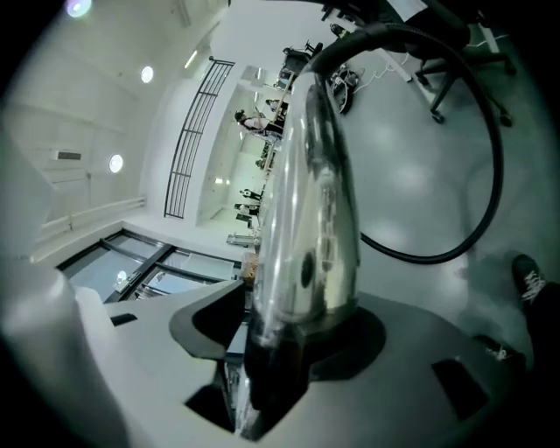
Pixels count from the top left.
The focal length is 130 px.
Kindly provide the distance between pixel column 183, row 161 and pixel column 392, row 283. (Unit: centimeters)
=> 566.0 centimeters
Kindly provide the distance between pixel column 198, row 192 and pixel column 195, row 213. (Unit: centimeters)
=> 80.0 centimeters
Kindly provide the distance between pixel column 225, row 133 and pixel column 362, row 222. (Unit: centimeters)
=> 573.1 centimeters
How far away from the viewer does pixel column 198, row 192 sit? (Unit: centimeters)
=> 421.2 centimeters or so.
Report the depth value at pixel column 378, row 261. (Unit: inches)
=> Depth: 26.1 inches.
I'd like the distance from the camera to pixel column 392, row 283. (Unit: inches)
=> That's 21.0 inches.
